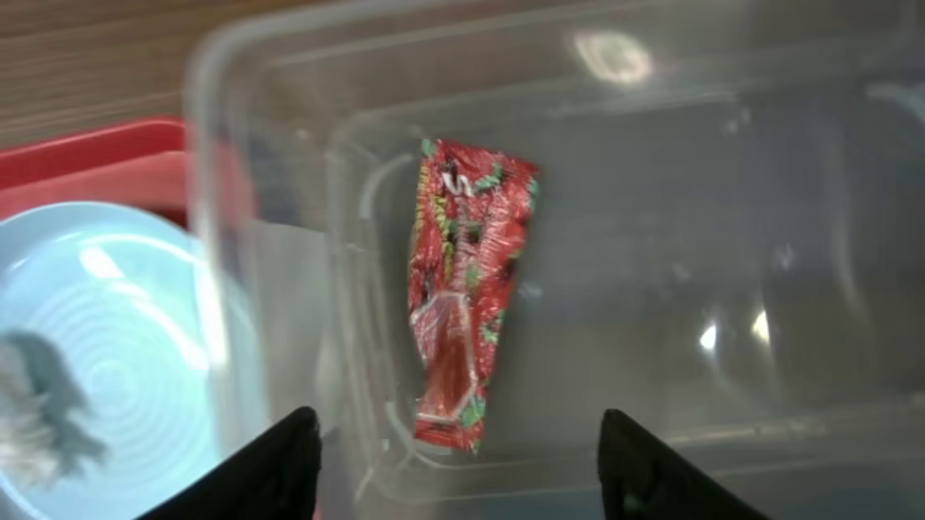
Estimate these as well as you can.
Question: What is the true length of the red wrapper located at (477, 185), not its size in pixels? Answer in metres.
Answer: 0.132 m

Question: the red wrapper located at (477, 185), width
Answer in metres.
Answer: 0.043 m

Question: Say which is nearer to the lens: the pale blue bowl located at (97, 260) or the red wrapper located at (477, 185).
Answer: the red wrapper

